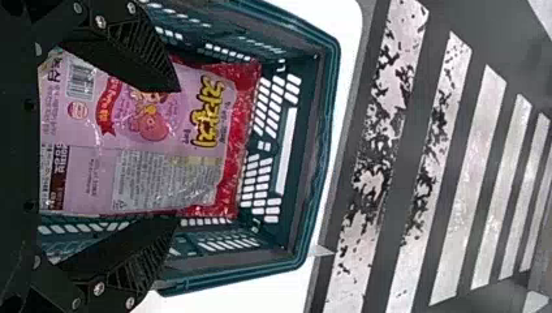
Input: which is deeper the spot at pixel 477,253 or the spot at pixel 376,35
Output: The spot at pixel 477,253.
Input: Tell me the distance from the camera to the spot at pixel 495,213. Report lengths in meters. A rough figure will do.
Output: 3.2 metres.
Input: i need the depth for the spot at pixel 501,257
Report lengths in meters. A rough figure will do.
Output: 3.6 metres.
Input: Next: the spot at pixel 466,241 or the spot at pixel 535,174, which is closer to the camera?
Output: The spot at pixel 466,241.
